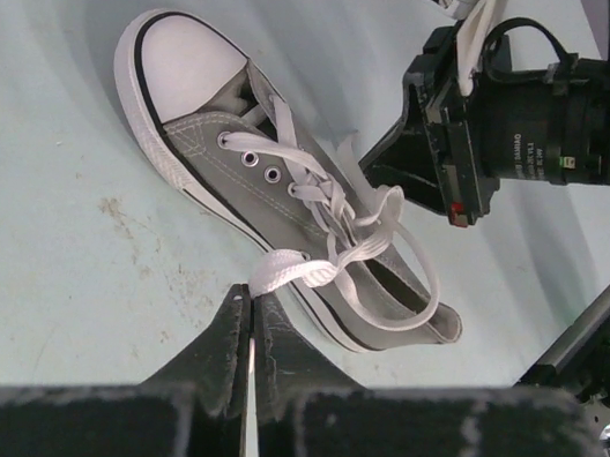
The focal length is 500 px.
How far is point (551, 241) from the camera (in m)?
0.483
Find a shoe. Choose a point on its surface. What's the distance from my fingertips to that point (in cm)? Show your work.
Where the fingertips would meet: at (253, 294), depth: about 14.9 cm
Shoe: at (228, 147), depth: about 26.3 cm
Ahead = object depth - fingertip depth = 26.3 - 14.9 = 11.4 cm
Right of the fingertips: about -1.5 cm
Down from the fingertips: about -6.4 cm
Total distance = sqrt(ahead^2 + right^2 + down^2) = sqrt(11.4^2 + (-1.5)^2 + (-6.4)^2) = 13.2 cm
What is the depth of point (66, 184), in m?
0.265
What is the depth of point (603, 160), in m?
0.235
